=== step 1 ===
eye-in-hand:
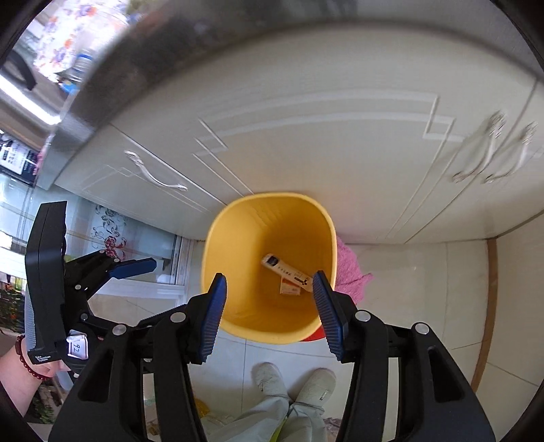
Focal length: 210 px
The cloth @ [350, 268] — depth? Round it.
19 inches.

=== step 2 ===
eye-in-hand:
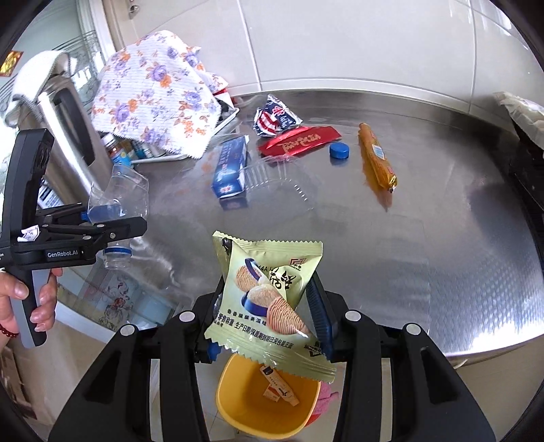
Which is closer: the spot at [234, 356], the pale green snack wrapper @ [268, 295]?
The pale green snack wrapper @ [268, 295].

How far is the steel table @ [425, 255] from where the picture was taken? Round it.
7 inches.

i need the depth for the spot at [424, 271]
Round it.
6 inches.

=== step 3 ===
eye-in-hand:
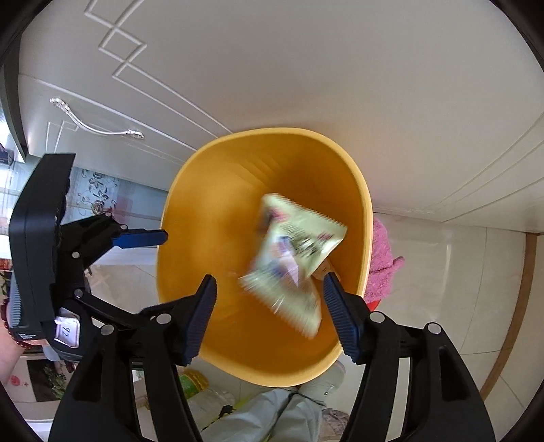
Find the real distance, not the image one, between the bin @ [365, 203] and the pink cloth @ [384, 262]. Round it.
10 inches.

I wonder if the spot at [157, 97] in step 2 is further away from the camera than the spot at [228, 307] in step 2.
Yep.

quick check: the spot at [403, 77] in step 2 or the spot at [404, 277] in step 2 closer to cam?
The spot at [404, 277] in step 2.

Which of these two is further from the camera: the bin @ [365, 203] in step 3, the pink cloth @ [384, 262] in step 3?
The pink cloth.

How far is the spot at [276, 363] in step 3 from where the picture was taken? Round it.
6 inches.

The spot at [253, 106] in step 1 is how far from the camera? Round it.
6 inches.

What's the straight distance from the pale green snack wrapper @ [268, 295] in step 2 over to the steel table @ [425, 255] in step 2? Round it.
7 inches.

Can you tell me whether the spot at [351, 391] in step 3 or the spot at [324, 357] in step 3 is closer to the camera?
The spot at [324, 357] in step 3.

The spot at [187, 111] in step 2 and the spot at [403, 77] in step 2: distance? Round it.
20 inches.

